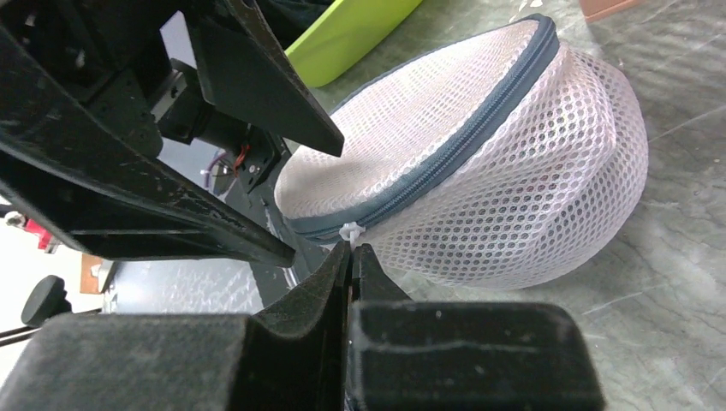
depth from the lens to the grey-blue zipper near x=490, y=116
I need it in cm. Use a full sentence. The camera sees the grey-blue zipper near x=490, y=116 at a depth of 12.8 cm.
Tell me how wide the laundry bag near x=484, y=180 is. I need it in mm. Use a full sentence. The width across the laundry bag near x=484, y=180 works out to 151 mm.
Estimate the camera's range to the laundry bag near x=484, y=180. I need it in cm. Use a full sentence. Measured from the camera, the laundry bag near x=484, y=180 is 13.5 cm away.
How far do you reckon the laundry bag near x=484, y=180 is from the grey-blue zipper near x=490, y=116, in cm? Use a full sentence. The real-world distance between the laundry bag near x=484, y=180 and the grey-blue zipper near x=490, y=116 is approximately 2.3 cm.
